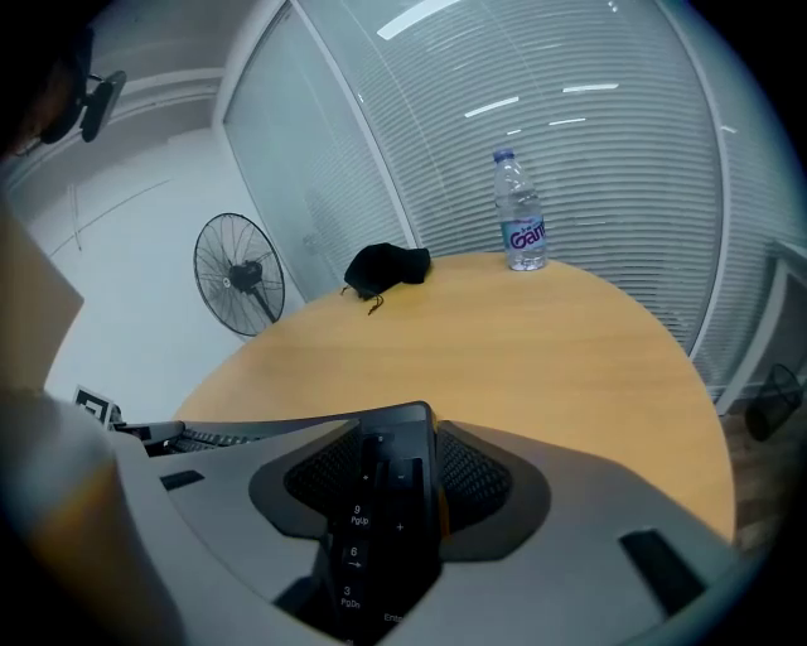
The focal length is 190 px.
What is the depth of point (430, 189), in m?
0.535
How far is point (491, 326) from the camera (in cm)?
19.2
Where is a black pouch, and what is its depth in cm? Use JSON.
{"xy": [385, 268], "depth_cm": 43.2}
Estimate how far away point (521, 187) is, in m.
0.221
